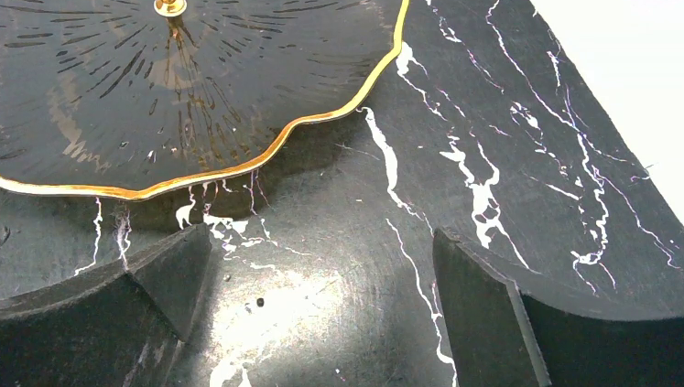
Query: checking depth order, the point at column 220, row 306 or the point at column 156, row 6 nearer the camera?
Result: The point at column 220, row 306.
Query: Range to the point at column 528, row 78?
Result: About 0.242 m.
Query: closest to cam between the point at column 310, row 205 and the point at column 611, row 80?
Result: The point at column 310, row 205.
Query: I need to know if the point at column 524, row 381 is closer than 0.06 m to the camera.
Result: No.
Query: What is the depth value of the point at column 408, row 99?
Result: About 0.220 m.
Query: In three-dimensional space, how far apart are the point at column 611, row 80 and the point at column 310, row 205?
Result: About 0.214 m.
